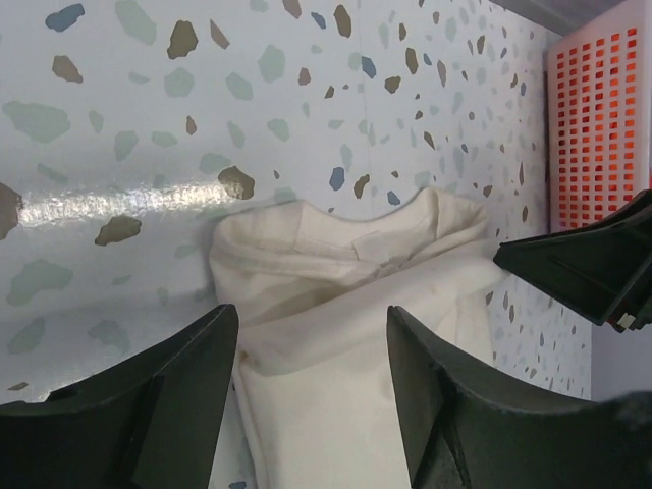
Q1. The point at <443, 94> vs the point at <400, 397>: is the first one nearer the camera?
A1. No.

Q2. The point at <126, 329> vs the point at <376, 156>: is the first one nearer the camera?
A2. Yes.

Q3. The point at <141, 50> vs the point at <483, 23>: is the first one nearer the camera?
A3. Yes.

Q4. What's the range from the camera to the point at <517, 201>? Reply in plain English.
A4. The camera's distance to the point at <517, 201> comes out to 0.429 meters.

